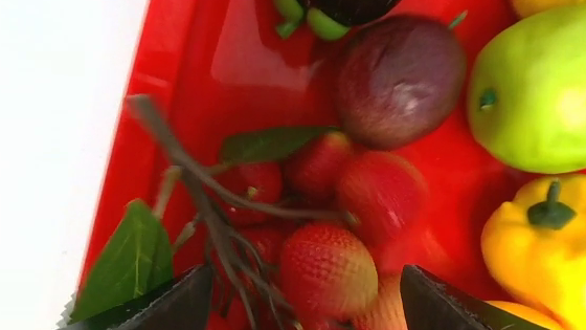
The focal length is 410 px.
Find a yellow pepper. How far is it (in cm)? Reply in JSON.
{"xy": [564, 249], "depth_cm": 19.3}
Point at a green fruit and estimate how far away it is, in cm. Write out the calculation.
Pixel: (559, 88)
Edges: (551, 8), (551, 173)
Size in the image = 173 - 8 = 165 px
Actual size ~ 7.5 cm
Distance = focal length * actual size / size in the image = 410 * 7.5 / 165 = 18.6 cm
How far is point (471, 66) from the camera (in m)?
0.22
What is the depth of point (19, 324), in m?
0.21
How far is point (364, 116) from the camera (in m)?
0.18
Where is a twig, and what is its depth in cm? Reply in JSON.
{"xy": [193, 187], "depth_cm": 16.3}
